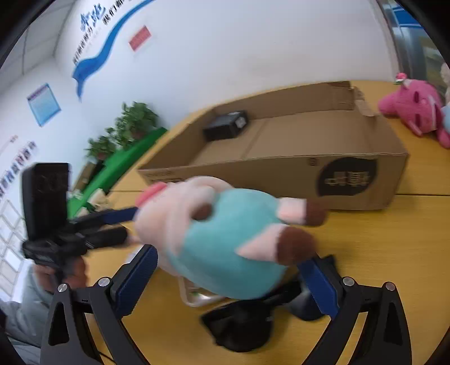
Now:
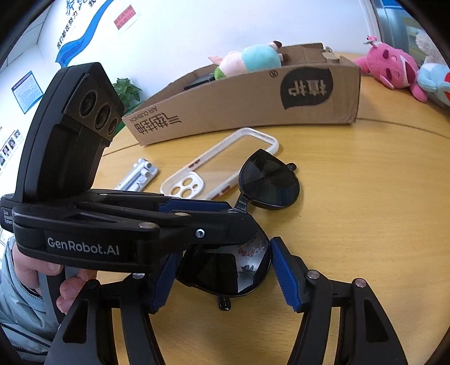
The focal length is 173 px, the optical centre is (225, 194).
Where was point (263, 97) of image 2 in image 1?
[296, 184]
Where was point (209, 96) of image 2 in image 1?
[234, 174]
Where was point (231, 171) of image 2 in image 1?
hidden
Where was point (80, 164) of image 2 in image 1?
moved
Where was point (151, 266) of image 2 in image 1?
on the gripper
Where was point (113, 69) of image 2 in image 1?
[130, 92]
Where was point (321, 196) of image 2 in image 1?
hidden
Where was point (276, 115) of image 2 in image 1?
[307, 200]
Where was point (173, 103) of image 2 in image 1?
[191, 172]
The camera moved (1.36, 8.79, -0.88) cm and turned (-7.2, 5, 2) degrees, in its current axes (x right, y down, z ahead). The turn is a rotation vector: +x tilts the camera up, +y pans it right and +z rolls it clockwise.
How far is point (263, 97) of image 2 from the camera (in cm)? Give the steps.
In image 1: (296, 184)
Lens distortion: too large to triangulate
Estimated depth: about 19.4 cm
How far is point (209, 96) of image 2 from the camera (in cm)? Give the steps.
In image 1: (234, 174)
Lens distortion: too large to triangulate
Estimated depth: about 21.6 cm
